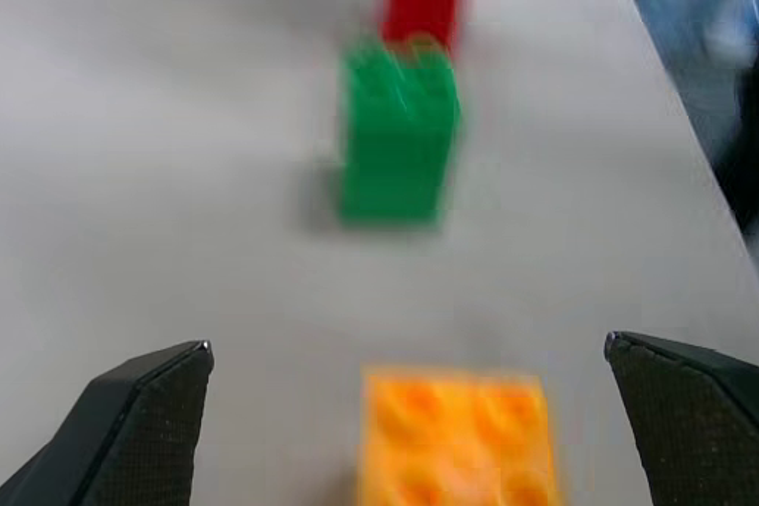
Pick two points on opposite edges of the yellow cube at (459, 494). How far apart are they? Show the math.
Actual span ≈ 3.0 cm
Opposite edges: (358, 489), (561, 500)
Span in the image = sqrt((561 - 358)^2 + (500 - 489)^2) = 203 px
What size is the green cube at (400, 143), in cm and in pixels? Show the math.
Actual span ≈ 4.4 cm
Opposite edges: (398, 223), (403, 51)
Span in the image = sqrt((403 - 398)^2 + (223 - 51)^2) = 172 px
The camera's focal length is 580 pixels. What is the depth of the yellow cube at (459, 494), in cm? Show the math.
Distance from the camera = focal length * actual span / span in the image = 580 * 3.0 / 203 = 8.6 cm
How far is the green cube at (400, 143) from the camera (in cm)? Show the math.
Distance from the camera = focal length * actual span / span in the image = 580 * 4.4 / 172 = 14.8 cm
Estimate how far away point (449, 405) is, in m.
0.095
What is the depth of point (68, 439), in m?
0.065
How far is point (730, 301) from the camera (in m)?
0.164
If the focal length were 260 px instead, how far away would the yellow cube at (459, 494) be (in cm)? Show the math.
Distance from the camera = focal length * actual span / span in the image = 260 * 3.0 / 203 = 3.8 cm
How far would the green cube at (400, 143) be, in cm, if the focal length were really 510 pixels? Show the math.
Distance from the camera = focal length * actual span / span in the image = 510 * 4.4 / 172 = 13.0 cm
